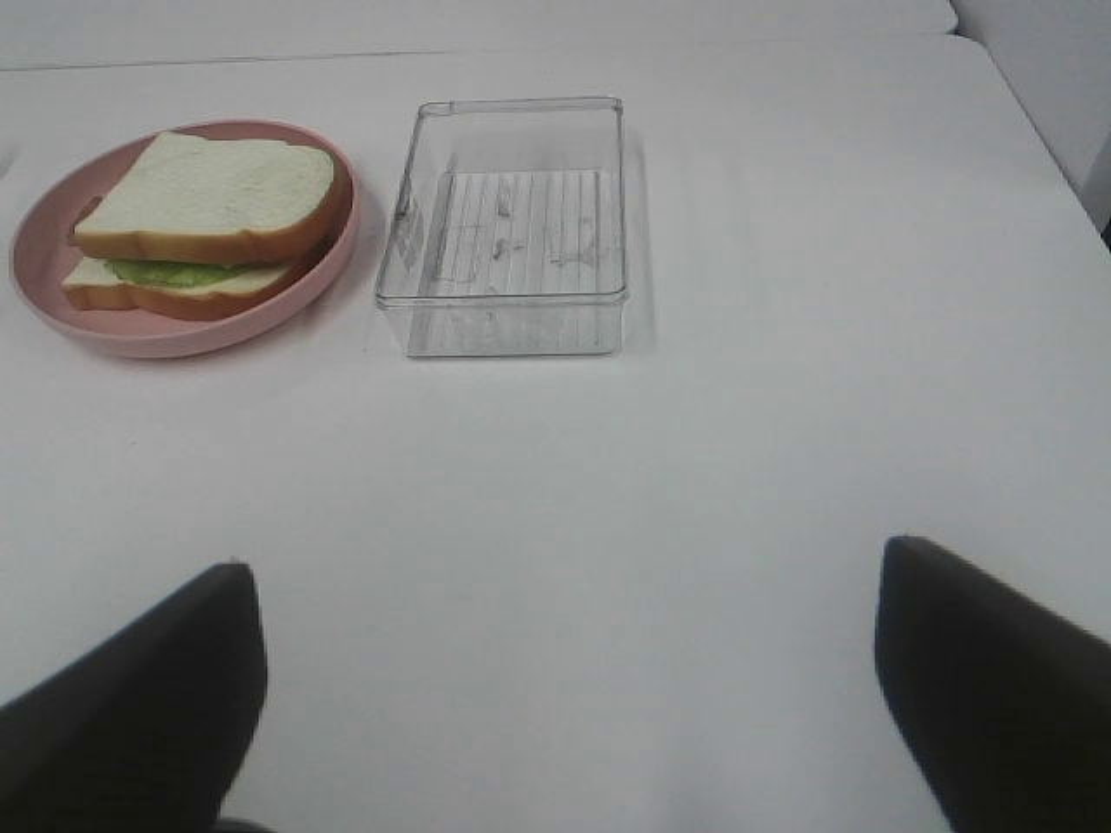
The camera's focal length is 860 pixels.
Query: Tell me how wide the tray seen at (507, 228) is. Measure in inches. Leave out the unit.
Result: 5.8
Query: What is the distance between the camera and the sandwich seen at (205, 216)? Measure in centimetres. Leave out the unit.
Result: 48.8
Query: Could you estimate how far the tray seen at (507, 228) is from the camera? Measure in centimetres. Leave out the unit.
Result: 55.3
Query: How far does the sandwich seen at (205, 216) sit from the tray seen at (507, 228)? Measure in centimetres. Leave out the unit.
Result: 17.7
